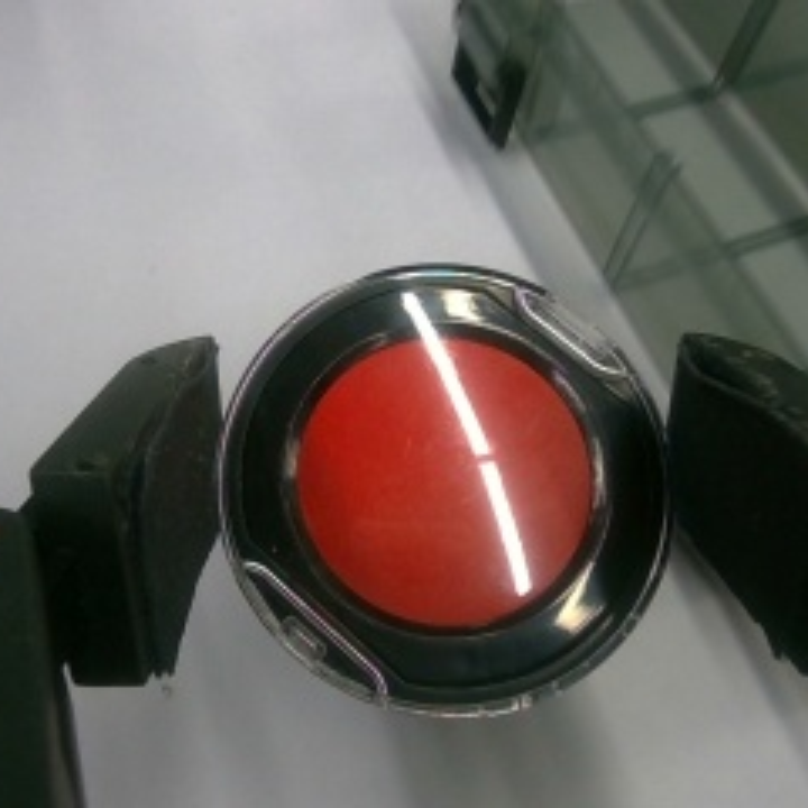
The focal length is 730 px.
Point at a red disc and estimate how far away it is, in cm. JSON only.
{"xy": [446, 462], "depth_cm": 9.1}
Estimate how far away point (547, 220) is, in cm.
17.9
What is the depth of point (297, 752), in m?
0.126
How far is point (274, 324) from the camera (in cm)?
16.4
